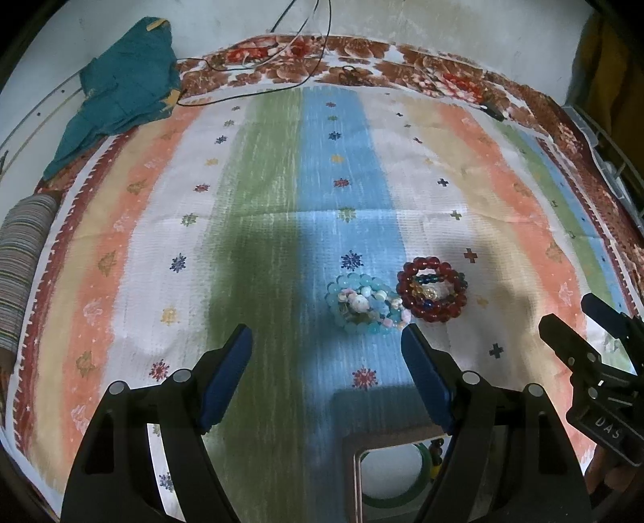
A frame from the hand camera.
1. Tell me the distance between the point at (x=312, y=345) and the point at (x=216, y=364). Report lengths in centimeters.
13.2 cm
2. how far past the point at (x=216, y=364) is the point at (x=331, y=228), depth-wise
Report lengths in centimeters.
18.7 cm
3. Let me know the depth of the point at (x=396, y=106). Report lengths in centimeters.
43.3 cm
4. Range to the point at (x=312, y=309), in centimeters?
22.3 cm
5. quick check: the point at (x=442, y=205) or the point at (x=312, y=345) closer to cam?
the point at (x=312, y=345)
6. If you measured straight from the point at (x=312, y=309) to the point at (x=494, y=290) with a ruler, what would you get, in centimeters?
20.5 cm
